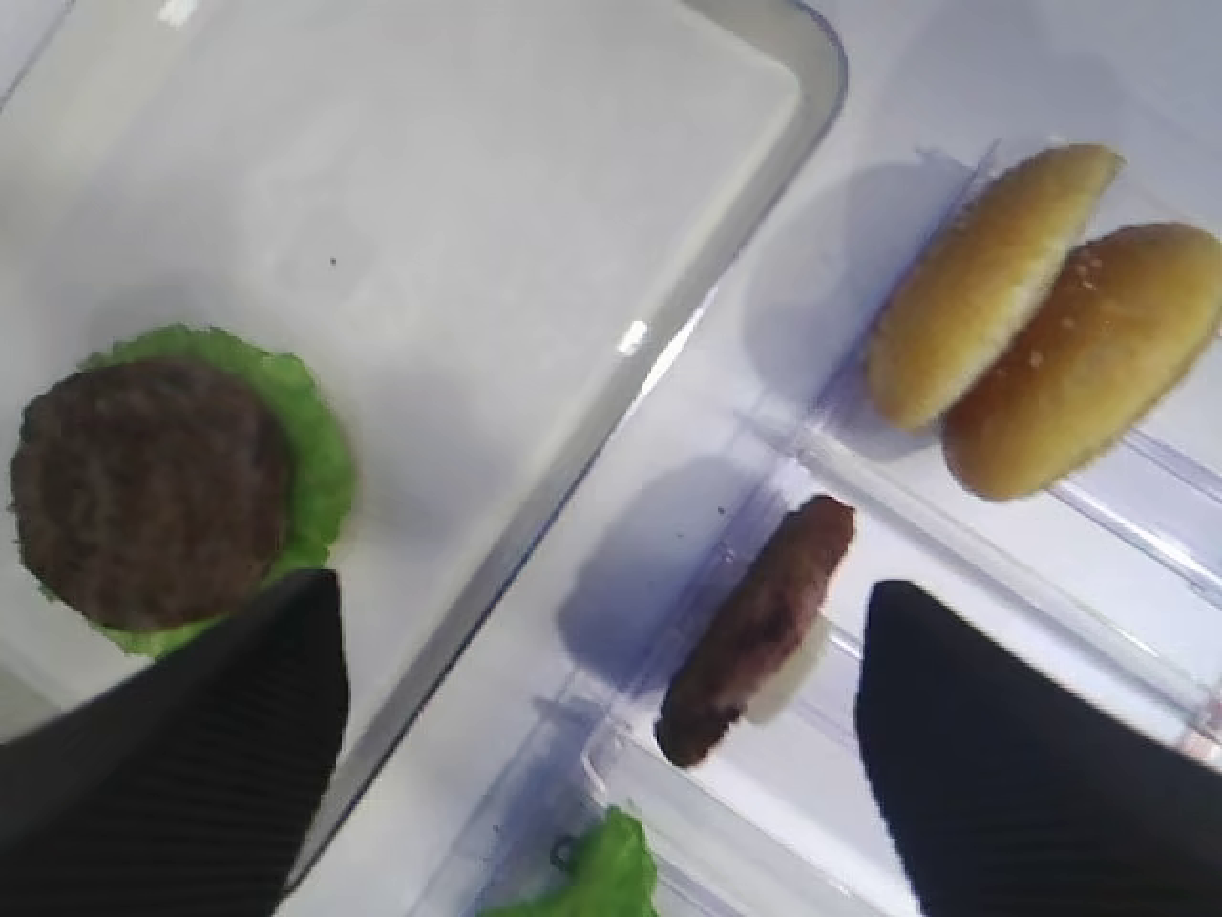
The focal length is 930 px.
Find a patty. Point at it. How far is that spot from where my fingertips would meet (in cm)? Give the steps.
Where the fingertips would meet: at (612, 620), depth ≈ 12.2 cm
Patty: at (149, 469), depth ≈ 30.8 cm
Forward = object depth − fingertip depth = 30.8 − 12.2 = 18.6 cm
Right of the fingertips ≈ -15.2 cm
Down from the fingertips ≈ -1.2 cm
Total distance = √(forward² + right² + down²) = √(18.6² + (-15.2)² + (-1.2)²) = 24.1 cm
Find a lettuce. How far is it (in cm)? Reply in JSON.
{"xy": [325, 469], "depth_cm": 32.2}
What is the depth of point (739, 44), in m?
0.340
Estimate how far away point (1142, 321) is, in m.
0.233
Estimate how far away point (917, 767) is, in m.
0.104
